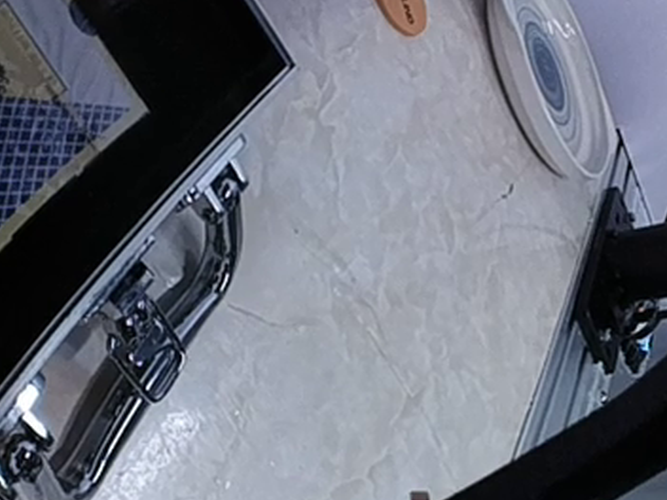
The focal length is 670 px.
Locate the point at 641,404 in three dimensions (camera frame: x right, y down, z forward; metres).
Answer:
(0.039, 0.020, 0.078)

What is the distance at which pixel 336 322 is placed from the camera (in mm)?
258

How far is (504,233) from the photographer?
396 mm

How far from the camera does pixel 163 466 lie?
0.608 ft

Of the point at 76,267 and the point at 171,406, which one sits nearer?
the point at 76,267

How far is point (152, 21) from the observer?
0.182 meters

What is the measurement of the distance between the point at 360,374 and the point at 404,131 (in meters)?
0.128

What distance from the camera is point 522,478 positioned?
76 millimetres

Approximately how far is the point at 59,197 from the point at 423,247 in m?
0.201

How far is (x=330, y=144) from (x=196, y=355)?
116 millimetres

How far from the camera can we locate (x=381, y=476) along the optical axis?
259mm

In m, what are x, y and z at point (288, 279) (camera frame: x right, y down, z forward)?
(-0.016, 0.011, 0.243)

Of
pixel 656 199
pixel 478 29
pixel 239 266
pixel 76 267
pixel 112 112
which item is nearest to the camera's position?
pixel 76 267

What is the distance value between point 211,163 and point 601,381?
40.2 cm

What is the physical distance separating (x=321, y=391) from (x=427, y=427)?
71 millimetres

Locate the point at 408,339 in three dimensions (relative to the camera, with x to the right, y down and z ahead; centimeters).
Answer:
(3.3, 4.0, 29.4)

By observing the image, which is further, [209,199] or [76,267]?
[209,199]

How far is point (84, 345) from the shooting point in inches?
6.86

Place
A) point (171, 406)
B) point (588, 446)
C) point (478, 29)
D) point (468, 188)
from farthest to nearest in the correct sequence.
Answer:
1. point (478, 29)
2. point (468, 188)
3. point (171, 406)
4. point (588, 446)

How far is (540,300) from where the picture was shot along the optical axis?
420mm

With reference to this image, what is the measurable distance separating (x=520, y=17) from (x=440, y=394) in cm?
31.2

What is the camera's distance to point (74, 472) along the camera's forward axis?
153mm

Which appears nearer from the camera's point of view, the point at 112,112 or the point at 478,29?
the point at 112,112
